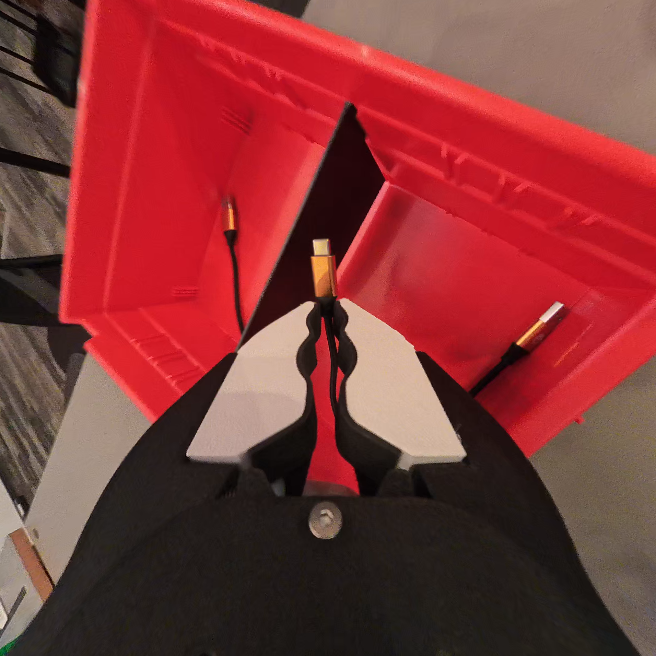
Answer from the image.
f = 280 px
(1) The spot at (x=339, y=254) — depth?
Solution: 18.7 centimeters.
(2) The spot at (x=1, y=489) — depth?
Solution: 317.6 centimeters.
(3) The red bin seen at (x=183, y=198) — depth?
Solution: 22.2 centimeters.
